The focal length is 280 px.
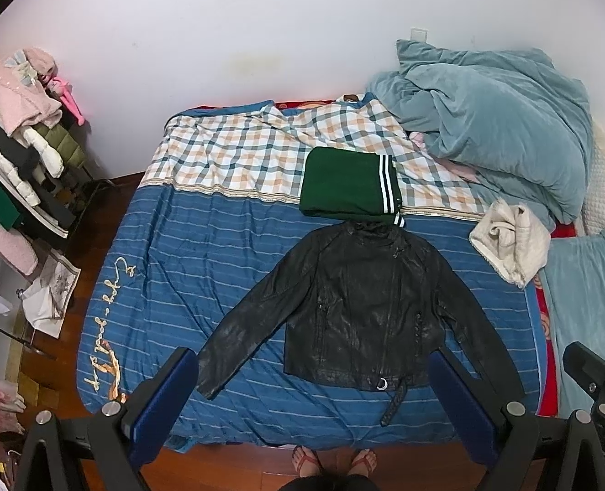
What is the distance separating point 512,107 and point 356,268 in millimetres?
757

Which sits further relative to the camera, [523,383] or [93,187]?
[93,187]

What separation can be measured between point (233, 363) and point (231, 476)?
63.3cm

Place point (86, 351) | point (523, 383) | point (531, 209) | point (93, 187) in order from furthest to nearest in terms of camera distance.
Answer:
1. point (93, 187)
2. point (531, 209)
3. point (86, 351)
4. point (523, 383)

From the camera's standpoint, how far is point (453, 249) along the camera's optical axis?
787 millimetres

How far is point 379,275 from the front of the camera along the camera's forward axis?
0.750 metres

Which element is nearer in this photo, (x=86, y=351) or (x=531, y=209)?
(x=86, y=351)

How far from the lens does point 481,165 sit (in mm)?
790

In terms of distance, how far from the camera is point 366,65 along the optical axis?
1.103 m

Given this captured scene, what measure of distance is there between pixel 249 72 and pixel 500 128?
1118 mm

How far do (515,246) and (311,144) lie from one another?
2.740 feet

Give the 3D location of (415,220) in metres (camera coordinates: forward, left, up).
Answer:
(0.855, -0.364, 0.085)

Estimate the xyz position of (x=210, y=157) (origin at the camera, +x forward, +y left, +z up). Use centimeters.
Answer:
(108.2, 38.3, 37.1)

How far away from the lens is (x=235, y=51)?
107.1 centimetres

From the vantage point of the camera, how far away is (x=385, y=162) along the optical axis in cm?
91.1

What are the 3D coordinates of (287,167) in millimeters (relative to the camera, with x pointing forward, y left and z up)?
(1020, 57, 292)

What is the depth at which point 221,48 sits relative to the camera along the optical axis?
1.050m

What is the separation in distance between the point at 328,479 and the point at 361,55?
1746mm

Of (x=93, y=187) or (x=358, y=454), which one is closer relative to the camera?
(x=358, y=454)

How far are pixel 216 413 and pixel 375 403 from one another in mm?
384

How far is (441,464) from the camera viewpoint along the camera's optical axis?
2.444 ft

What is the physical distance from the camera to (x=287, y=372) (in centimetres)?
61.9

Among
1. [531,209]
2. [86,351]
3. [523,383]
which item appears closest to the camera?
[523,383]
